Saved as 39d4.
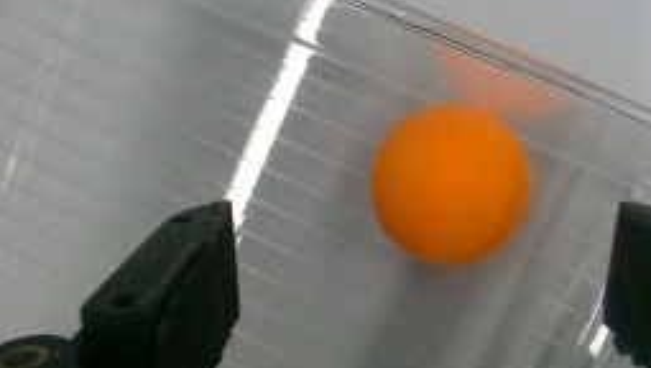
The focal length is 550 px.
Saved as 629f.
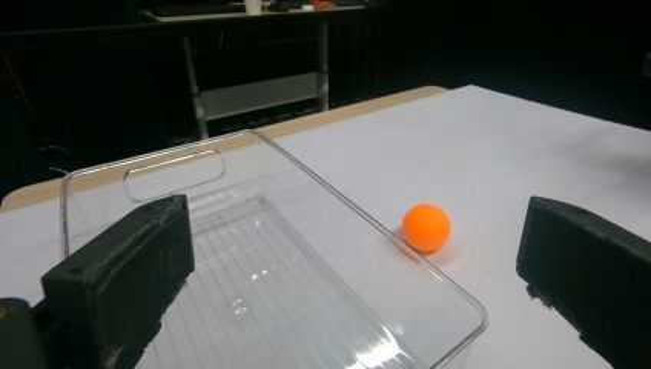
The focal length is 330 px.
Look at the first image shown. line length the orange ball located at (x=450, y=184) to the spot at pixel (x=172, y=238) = 6.1 cm.
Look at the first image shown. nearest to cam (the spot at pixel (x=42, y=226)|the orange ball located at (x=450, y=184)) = The orange ball located at (x=450, y=184).
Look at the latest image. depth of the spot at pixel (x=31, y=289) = 25.5 cm.
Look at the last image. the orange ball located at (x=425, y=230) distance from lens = 26.8 cm.
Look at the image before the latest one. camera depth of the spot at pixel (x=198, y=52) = 17.9 cm.
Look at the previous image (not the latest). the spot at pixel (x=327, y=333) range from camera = 17.1 cm.
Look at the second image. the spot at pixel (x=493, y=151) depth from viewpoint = 44.8 cm.
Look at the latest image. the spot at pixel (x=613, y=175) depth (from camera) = 39.3 cm.
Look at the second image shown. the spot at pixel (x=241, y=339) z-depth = 21.9 cm.
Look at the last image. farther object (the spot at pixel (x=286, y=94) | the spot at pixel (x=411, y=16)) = The spot at pixel (x=286, y=94).
